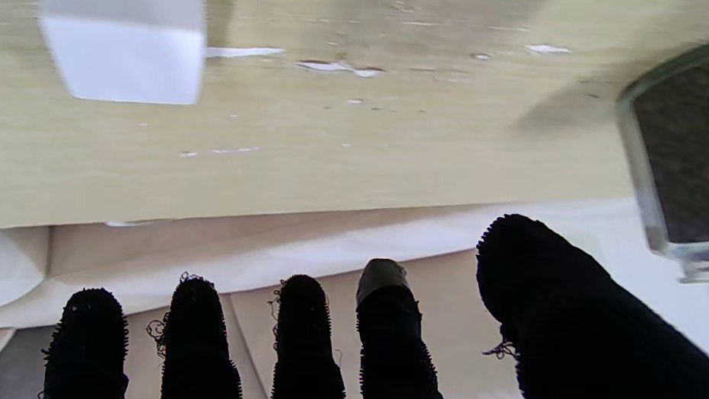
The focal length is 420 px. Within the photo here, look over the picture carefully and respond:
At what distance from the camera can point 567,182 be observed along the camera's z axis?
22.08 inches

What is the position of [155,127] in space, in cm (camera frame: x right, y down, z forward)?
(-14.2, -5.1, 28.5)

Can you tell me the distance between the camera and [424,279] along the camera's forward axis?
595 millimetres

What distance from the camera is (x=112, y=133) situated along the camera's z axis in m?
0.284

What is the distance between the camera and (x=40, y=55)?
0.653ft

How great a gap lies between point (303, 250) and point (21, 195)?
1.088ft

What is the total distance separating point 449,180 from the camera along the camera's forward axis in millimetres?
506

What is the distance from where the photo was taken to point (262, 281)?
1.808 feet

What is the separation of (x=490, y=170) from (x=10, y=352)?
630mm

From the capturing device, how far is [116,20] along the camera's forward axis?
14.8 cm

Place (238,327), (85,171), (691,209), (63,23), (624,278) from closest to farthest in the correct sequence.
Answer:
(63,23), (691,209), (85,171), (238,327), (624,278)

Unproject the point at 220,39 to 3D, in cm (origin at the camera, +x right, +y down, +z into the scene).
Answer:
(-6.8, -8.1, 20.8)

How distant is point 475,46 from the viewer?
0.806ft

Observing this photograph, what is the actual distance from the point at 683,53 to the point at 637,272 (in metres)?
0.497

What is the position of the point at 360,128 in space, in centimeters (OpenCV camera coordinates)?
(0.4, -5.5, 32.9)

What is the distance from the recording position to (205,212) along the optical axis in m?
0.514

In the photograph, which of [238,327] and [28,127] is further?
[238,327]

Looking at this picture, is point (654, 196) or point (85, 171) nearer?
point (654, 196)

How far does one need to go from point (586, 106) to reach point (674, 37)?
85mm

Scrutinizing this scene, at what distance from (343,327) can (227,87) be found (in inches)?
15.18

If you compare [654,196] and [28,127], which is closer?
[28,127]

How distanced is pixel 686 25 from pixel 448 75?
12.8 cm

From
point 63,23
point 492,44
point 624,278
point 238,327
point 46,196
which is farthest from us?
point 624,278
